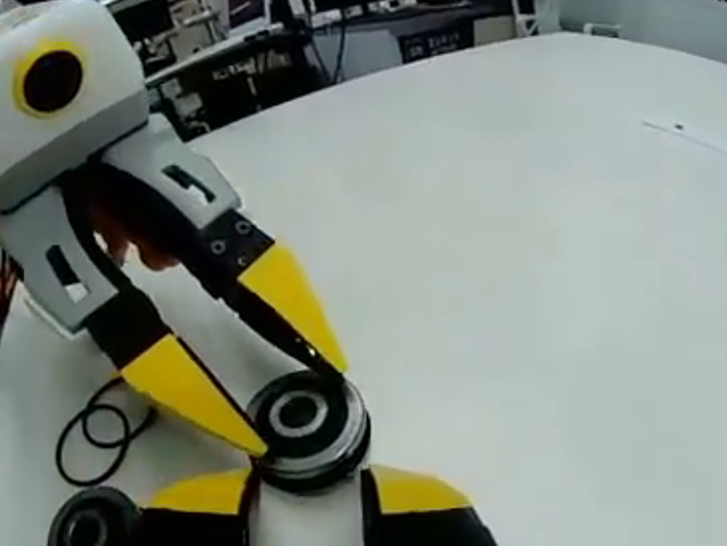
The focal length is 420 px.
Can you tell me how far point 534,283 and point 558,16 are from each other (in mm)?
2461

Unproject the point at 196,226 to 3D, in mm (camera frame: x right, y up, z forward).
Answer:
(-58, 16, 138)

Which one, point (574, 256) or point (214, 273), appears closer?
point (214, 273)

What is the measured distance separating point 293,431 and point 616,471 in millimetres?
108

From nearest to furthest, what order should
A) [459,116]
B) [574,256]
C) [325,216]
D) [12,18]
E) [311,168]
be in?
[12,18] → [574,256] → [325,216] → [311,168] → [459,116]

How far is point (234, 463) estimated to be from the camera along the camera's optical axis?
138 millimetres

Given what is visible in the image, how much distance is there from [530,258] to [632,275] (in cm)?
5.5

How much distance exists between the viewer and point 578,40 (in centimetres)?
74.2

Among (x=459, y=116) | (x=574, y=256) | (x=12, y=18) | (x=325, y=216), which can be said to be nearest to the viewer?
(x=12, y=18)

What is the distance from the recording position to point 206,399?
0.381ft

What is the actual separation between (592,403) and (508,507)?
5.0 centimetres

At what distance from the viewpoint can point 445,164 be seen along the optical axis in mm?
309

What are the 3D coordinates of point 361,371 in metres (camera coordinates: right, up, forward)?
(0.000, -0.039, 0.165)

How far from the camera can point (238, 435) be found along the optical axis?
0.381 ft

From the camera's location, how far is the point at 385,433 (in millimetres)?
140

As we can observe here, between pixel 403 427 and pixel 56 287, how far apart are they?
0.424ft

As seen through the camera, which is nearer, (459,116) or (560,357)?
(560,357)

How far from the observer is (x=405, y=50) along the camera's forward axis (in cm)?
192.8

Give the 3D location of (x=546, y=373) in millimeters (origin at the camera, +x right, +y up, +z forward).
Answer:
(71, -37, 147)

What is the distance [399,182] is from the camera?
0.30 meters

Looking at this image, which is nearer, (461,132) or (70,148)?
(70,148)

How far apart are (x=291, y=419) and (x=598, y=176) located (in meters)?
0.26

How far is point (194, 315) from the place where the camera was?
21.3 cm
